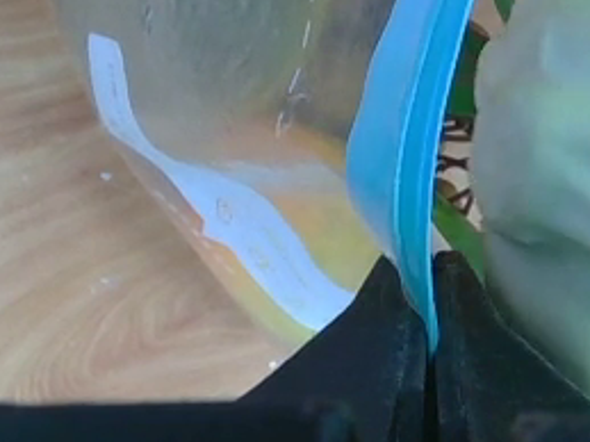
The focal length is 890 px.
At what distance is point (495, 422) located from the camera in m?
0.076

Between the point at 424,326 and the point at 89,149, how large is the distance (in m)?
0.264

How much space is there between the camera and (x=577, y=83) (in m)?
0.102

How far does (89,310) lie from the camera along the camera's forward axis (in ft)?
1.175

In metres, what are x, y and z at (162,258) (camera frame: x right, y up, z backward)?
(-0.050, -0.014, -0.363)

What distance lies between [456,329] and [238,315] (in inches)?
10.82

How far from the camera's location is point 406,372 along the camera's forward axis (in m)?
0.092

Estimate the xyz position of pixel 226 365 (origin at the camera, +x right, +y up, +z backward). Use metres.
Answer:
(-0.026, -0.058, -0.376)

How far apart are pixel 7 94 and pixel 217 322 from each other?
118mm

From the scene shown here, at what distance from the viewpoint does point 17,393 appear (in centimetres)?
35.5

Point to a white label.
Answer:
(119, 92)

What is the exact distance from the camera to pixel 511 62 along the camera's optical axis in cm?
11.2

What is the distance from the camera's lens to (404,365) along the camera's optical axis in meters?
0.093

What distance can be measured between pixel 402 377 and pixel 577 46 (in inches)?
1.76

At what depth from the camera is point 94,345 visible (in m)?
0.361
